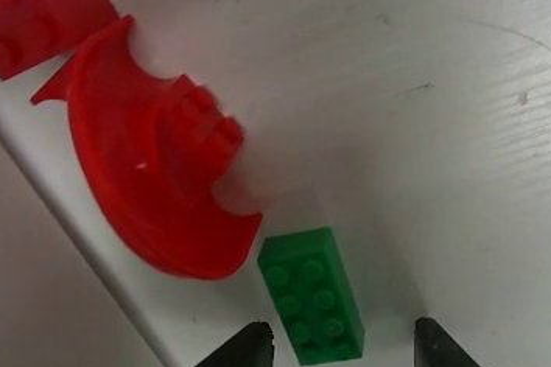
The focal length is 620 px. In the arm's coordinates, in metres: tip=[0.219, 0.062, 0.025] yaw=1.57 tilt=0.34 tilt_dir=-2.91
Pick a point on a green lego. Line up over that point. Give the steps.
Green lego: pixel (301, 265)
Spot straight below the gripper: (342, 332)
Error right in the image ≈ -0.008 m
Error up in the image ≈ 0.022 m
Image right, in the arm's axes = (cos(yaw), sin(yaw)) = (cos(1.57), sin(1.57)) = (0.001, 1.000)
Image up, in the arm's axes = (-sin(yaw), cos(yaw)) = (-1.000, 0.001)
Move = error right · image right + error up · image up = -0.008 · (0.001, 1.000) + 0.022 · (-1.000, 0.001) = (-0.022, -0.008) m
New position = tip + move = (0.219, 0.062) + (-0.022, -0.008) = (0.197, 0.054) m
Length of the move = √((-0.022)² + (-0.008)²) = 0.023 m
Lined up already (within 0.02 m)? 0.023 ≥ 0.02, so no
